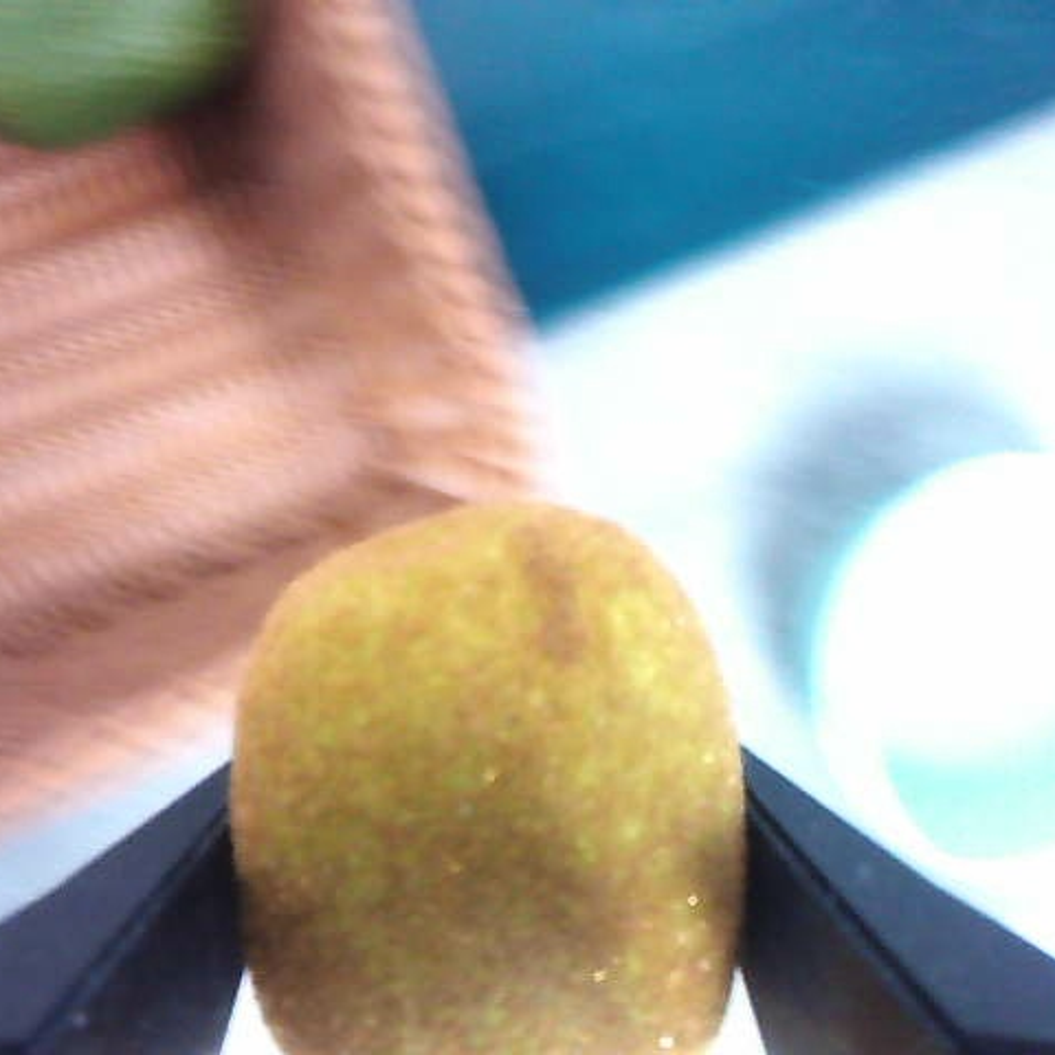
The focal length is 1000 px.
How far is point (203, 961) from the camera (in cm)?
9.7
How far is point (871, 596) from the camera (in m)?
0.33
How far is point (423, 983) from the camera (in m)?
0.08
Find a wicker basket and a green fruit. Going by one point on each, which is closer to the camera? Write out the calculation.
Wicker basket: pixel (97, 385), depth ≈ 27.6 cm
Green fruit: pixel (489, 812), depth ≈ 8.3 cm
Compare the depths: 8.3 < 27.6
Closer: green fruit
